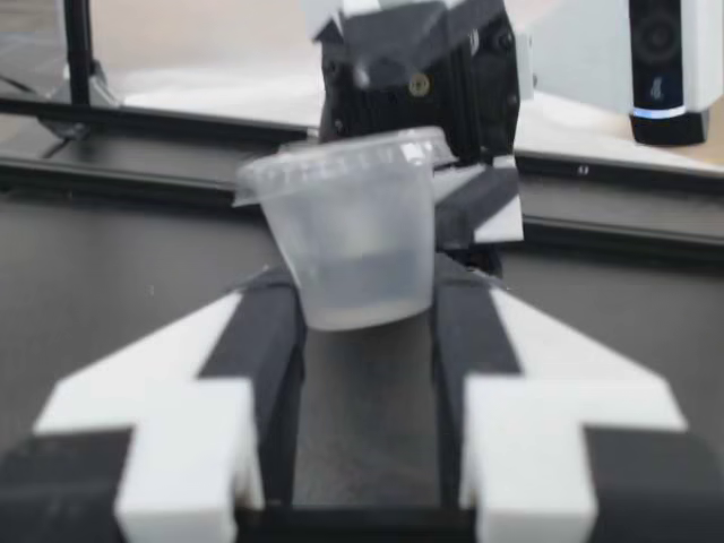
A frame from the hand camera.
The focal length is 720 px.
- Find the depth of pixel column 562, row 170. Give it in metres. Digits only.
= 0.710
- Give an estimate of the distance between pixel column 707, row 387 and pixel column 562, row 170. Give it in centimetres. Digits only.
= 31.8
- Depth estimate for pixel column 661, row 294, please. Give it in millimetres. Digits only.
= 545
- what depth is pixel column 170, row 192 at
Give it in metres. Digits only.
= 0.603
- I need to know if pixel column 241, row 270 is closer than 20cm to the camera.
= No.
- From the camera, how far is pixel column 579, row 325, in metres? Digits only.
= 0.495
